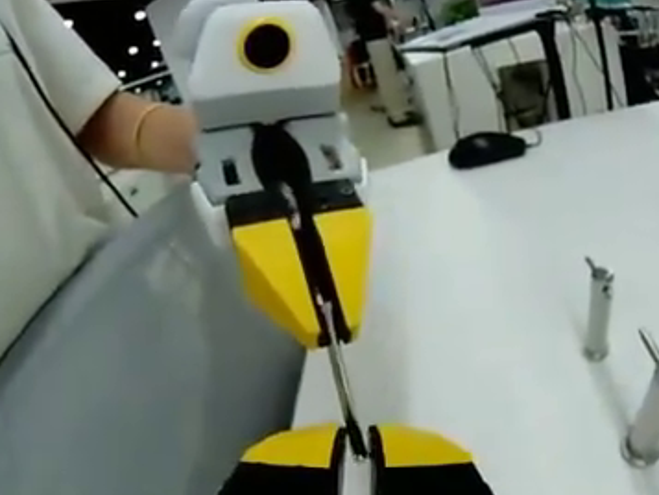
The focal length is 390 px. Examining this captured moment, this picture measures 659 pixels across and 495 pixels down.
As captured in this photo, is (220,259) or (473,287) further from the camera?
(220,259)

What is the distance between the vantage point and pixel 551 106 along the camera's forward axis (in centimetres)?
199.0

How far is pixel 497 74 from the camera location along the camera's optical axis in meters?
1.841

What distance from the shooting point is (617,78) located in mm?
1539

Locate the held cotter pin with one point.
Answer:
(344, 390)

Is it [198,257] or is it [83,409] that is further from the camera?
[198,257]

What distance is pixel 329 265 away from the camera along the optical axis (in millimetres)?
131

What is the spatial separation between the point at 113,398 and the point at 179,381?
0.186 feet

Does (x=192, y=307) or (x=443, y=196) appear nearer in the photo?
(x=192, y=307)

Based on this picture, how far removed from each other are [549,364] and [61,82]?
464mm

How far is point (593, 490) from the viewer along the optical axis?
0.431ft

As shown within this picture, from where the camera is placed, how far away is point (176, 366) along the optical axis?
0.859 ft

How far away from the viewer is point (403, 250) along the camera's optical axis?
38.4 cm

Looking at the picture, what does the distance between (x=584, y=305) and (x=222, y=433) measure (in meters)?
0.279

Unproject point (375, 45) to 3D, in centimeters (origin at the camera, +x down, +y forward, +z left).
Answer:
(-194.9, 340.2, -42.9)

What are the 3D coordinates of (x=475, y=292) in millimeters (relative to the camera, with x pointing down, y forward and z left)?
(36, 293, -115)

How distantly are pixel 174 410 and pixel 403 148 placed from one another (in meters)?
3.064

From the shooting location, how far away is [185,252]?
305 mm
